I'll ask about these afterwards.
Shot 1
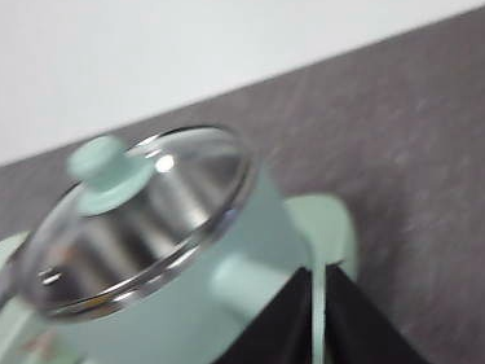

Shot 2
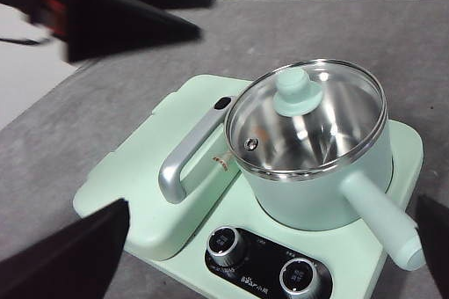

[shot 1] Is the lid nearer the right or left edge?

left

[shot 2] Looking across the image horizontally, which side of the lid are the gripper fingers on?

left

